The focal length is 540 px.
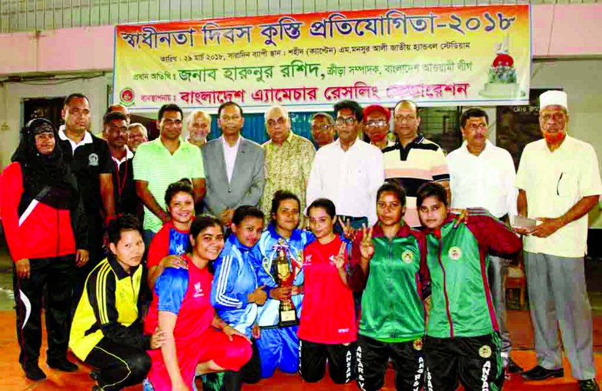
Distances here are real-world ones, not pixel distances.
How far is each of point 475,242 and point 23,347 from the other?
3.30 m

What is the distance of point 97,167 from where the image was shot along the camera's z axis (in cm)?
437

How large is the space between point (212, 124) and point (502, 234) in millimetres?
5785

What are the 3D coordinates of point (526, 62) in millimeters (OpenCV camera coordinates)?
(2706, -1592, 6480)

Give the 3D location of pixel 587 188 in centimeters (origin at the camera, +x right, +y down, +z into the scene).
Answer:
(204, -5, 383)

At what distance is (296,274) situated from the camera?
4.14 m

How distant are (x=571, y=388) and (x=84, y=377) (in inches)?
139

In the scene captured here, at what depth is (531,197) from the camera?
406cm

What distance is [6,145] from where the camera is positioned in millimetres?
10469

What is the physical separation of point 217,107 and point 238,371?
445cm

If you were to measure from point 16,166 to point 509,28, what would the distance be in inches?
219

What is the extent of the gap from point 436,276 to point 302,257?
111 centimetres

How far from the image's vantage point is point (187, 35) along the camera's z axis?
7215mm

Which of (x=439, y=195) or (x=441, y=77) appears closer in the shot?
(x=439, y=195)

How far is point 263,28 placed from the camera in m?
7.05

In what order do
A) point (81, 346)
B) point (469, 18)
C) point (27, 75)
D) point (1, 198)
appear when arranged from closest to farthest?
point (81, 346)
point (1, 198)
point (469, 18)
point (27, 75)

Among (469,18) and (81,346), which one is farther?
(469,18)

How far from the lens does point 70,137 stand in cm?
430

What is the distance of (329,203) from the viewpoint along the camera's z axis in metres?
3.87

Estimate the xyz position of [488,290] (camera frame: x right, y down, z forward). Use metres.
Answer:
(1.18, 0.60, 3.40)

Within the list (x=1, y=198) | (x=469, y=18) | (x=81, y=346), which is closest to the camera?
(x=81, y=346)

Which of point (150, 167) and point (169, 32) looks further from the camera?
point (169, 32)

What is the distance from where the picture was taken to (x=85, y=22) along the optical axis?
8391 millimetres
